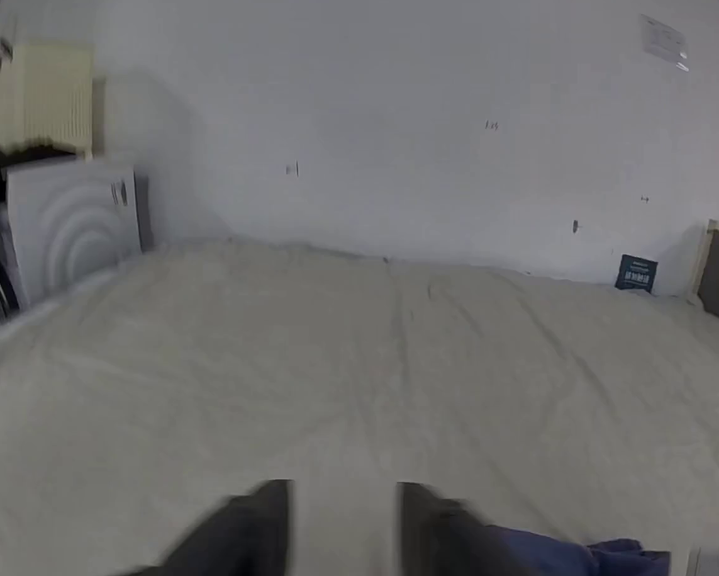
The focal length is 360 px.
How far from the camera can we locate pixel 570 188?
105.4 centimetres

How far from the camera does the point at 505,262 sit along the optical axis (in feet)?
3.82

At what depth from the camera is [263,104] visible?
3.665ft

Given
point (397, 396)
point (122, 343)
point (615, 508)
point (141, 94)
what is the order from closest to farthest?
point (615, 508), point (397, 396), point (122, 343), point (141, 94)

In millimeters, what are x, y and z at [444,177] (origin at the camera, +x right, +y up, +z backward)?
(273, 359, -1112)

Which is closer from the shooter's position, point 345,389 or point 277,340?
point 345,389

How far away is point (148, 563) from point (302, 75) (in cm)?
127.9

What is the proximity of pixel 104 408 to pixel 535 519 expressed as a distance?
0.49 meters

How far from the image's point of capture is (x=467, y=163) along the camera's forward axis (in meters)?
1.09

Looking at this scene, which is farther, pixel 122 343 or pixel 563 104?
pixel 563 104

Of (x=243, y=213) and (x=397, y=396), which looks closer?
(x=397, y=396)

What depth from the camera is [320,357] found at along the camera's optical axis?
503mm

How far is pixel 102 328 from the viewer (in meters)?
0.52

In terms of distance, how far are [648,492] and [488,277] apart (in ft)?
2.44

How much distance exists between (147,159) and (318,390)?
51.49 inches

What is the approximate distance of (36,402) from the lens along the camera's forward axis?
32.5cm

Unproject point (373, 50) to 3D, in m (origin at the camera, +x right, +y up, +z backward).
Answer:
(0.049, 0.776, -1.014)

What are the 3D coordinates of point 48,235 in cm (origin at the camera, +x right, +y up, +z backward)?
(-88.1, 17.8, -76.7)

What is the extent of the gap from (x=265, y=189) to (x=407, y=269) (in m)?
0.59

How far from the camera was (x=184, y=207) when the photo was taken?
127.2cm

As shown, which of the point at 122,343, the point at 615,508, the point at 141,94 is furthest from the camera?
the point at 141,94

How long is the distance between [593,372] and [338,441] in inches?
17.35

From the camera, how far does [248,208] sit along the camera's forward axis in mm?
1239
